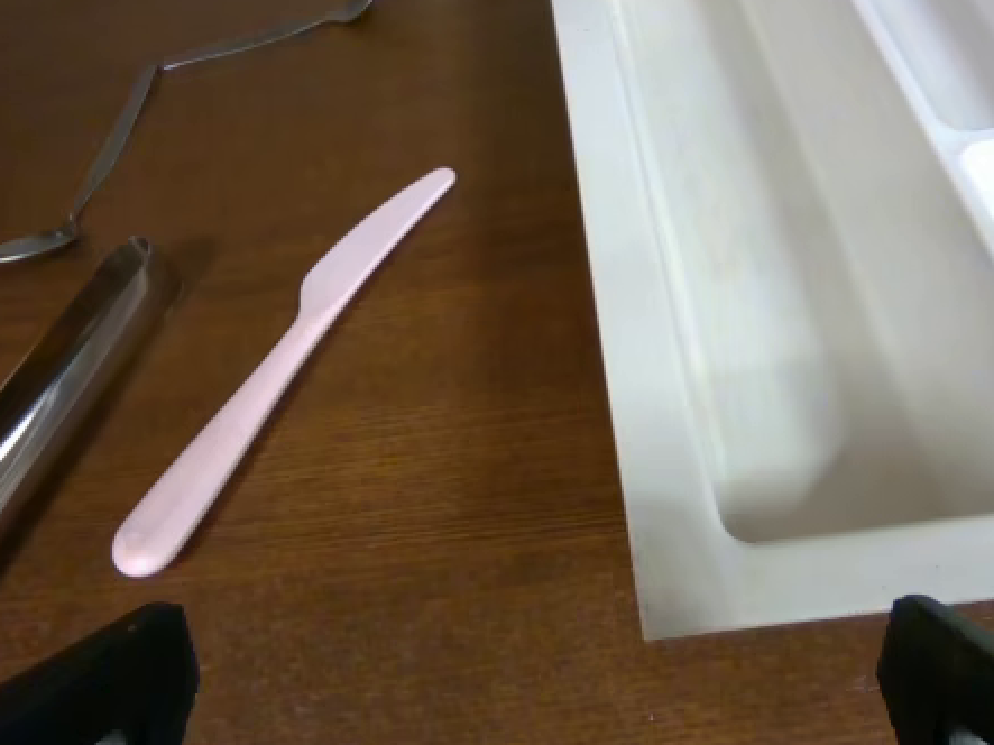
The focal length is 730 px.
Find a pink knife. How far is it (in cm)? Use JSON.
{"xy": [169, 512], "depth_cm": 21.8}
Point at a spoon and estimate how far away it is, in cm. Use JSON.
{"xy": [39, 243], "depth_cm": 29.6}
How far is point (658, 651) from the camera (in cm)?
18.1
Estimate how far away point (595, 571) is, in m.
0.194
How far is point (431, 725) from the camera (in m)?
0.180
